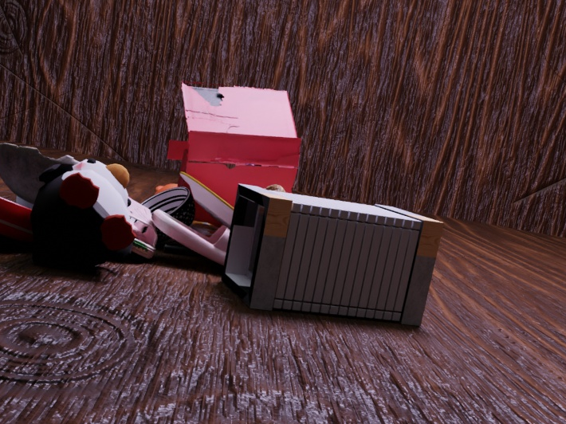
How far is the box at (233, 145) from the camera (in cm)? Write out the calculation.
Edges: (225, 85), (225, 224)
True size ~ 25.4 cm
Size in the image = 224 - 85 = 139 px
Focal length ~ 730 px
Depth = focal length * true size / size in the image = 730 * 25.4 / 139 = 133.4 cm
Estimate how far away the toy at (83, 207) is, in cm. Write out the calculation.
Edges: (84, 160), (84, 269)
True size ~ 15.2 cm
Size in the image = 269 - 160 = 109 px
Depth = focal length * true size / size in the image = 730 * 15.2 / 109 = 101.8 cm
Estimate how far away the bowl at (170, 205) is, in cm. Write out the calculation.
Edges: (154, 194), (170, 241)
True size ~ 8.7 cm
Size in the image = sqrt((170 - 154)**2 + (241 - 194)**2) = 50 px
Depth = focal length * true size / size in the image = 730 * 8.7 / 50 = 127.0 cm
